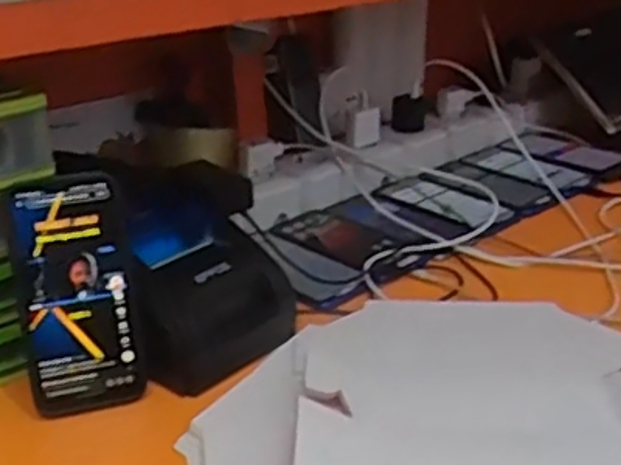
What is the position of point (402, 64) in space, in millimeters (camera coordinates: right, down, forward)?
(125, -228, 1175)

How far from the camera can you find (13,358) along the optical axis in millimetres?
659

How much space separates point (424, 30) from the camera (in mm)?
1163

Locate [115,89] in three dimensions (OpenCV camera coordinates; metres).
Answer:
(-0.212, -0.156, 0.938)

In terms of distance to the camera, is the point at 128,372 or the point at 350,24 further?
the point at 350,24

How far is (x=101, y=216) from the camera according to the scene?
630mm

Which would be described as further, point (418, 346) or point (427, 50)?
point (427, 50)

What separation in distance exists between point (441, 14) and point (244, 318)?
26.39 inches

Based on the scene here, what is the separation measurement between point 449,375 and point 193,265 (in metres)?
0.214

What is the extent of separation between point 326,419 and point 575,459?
17.5 centimetres

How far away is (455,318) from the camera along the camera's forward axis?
2.349ft

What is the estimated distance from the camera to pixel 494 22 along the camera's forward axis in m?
1.188

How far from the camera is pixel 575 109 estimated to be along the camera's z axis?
1.173 metres

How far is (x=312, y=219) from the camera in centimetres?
94.1

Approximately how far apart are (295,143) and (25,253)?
0.446 meters

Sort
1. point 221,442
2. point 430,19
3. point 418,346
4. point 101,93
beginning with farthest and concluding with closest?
point 430,19 → point 101,93 → point 418,346 → point 221,442

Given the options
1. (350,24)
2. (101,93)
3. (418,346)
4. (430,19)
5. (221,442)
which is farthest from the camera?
(430,19)

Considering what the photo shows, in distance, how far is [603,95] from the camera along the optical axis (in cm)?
144.4

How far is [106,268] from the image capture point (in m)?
0.634

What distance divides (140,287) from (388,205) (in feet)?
1.273

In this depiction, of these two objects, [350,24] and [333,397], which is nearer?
[333,397]

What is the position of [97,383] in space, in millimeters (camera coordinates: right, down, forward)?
(-159, 112, 641)

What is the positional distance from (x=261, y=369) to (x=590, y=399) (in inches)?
9.39
